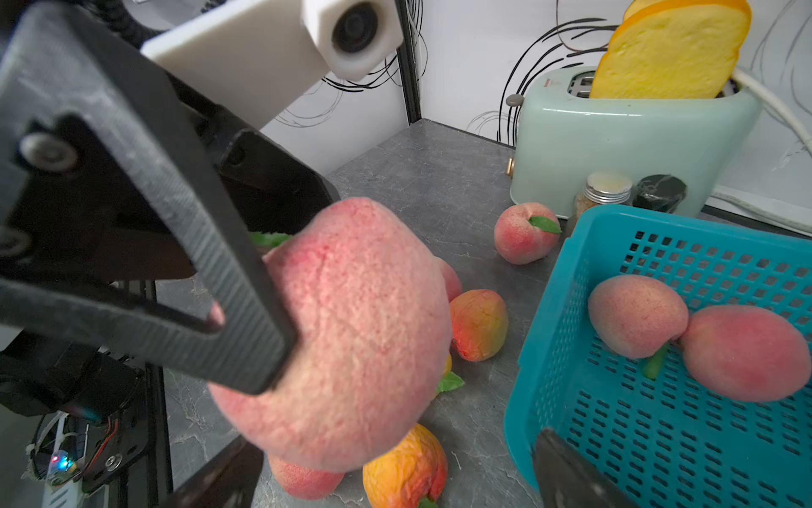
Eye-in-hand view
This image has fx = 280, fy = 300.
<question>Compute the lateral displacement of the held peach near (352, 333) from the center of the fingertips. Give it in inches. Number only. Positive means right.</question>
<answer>-0.4</answer>
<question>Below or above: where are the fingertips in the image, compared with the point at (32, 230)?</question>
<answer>below</answer>
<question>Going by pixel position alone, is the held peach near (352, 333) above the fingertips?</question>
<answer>yes</answer>
